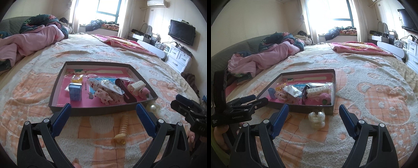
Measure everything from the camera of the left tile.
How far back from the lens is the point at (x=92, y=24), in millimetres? 2189 mm
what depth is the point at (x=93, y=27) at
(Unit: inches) 87.2 in
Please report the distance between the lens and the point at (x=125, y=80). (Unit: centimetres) 25.9 cm
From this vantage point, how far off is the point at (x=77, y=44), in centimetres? 66.5 cm
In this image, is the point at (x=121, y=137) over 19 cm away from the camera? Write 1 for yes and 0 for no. 0
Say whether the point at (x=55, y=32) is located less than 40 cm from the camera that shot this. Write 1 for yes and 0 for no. 0
